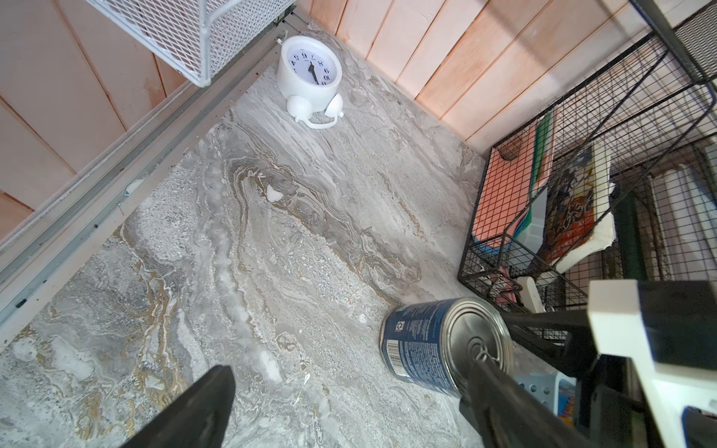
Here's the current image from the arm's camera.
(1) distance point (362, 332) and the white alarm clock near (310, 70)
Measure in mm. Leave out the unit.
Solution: 334
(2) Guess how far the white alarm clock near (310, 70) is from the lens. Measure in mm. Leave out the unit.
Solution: 351
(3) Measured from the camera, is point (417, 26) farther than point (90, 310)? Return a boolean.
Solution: true
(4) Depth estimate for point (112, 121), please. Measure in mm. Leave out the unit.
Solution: 279
